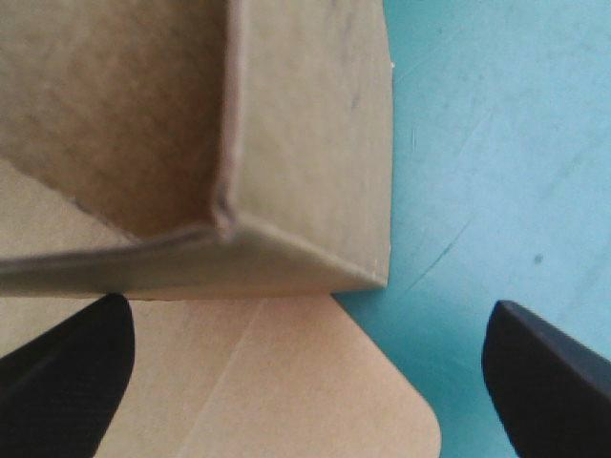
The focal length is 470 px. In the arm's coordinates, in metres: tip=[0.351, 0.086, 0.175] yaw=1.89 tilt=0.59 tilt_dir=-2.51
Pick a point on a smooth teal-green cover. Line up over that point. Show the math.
Smooth teal-green cover: pixel (497, 143)
Spot straight below the gripper: (348, 318)
Gap right in the image ~ 0.069 m
Gap up in the image ~ 0.080 m
Image right, in the arm's axes = (cos(yaw), sin(yaw)) = (cos(1.89), sin(1.89)) = (-0.314, 0.949)
Image up, in the arm's axes = (-sin(yaw), cos(yaw)) = (-0.949, -0.314)
Move = gap right * image right + gap up * image up = 0.069 * (-0.314, 0.949) + 0.080 * (-0.949, -0.314) = (-0.098, 0.040) m
Target = tip + move = (0.351, 0.086) + (-0.098, 0.040) = (0.253, 0.126) m
Length of the move = sqrt((-0.098)**2 + 0.040**2) = 0.106 m
Lined up before moving (within 0.02 m)? 0.106 >= 0.02, so no
